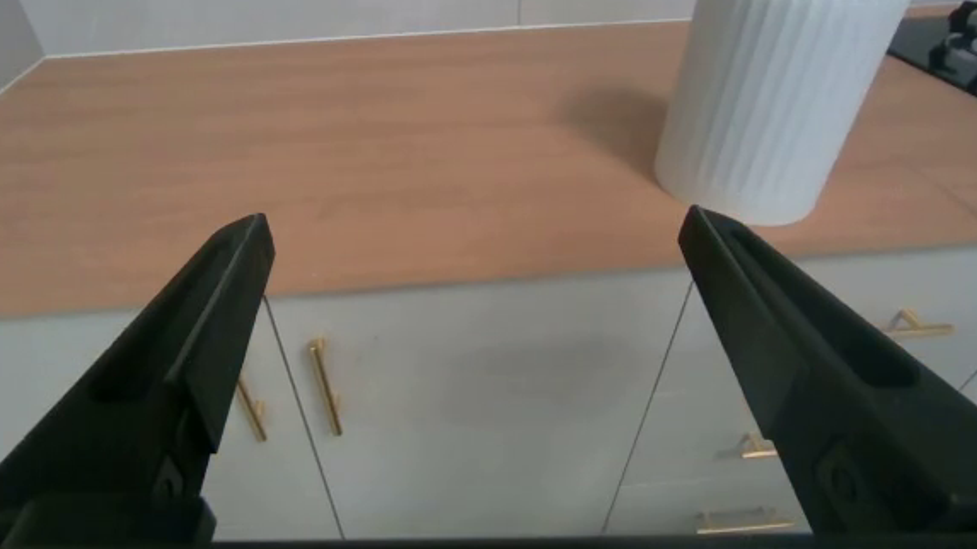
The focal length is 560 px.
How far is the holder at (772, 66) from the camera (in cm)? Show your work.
Physical size ≈ 14.0 cm
Edges: (690, 28), (860, 108)
Apparent size = √((860 − 690)² + (108 − 28)²) = 188 px
Distance from the camera = focal length × physical size ÷ apparent size = 560 × 14.0 ÷ 188 = 41.7 cm
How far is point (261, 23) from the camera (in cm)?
86.1
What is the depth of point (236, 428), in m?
0.565
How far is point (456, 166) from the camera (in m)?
0.575
